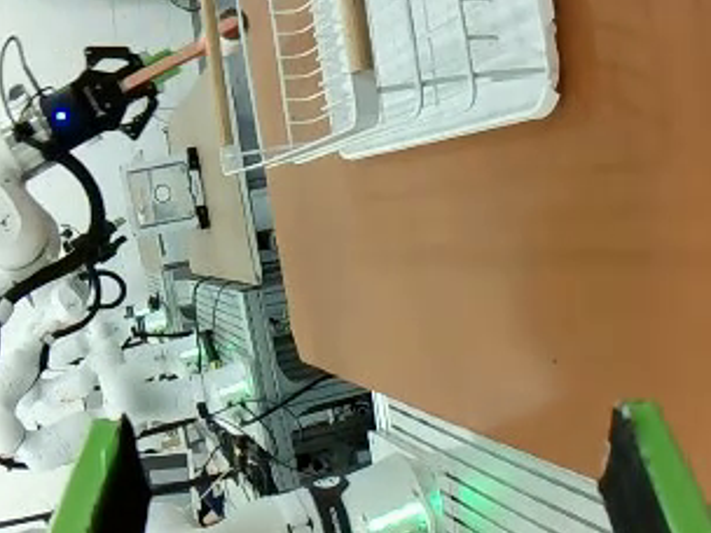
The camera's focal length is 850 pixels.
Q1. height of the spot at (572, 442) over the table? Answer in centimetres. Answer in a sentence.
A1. The spot at (572, 442) is 0.0cm above the table.

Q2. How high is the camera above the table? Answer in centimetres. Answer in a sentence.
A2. The lens's height over the table is 31.5cm.

